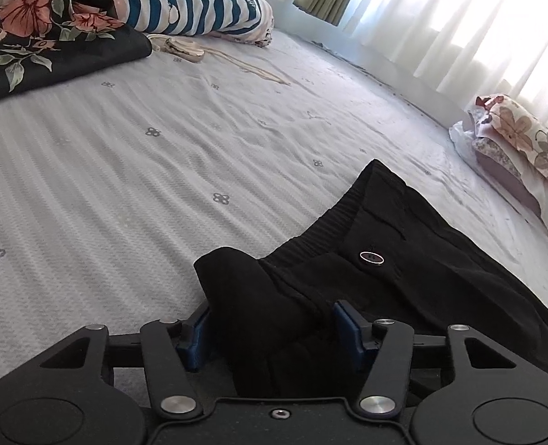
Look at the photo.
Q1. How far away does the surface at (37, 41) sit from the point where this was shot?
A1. 27 centimetres

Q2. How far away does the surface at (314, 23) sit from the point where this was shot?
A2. 158 centimetres

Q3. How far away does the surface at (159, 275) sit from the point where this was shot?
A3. 16 centimetres

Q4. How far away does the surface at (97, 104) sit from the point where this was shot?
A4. 25 centimetres

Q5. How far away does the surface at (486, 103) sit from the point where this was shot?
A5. 109 centimetres

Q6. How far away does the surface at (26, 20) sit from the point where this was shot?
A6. 26 centimetres

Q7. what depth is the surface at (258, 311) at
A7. 14 centimetres

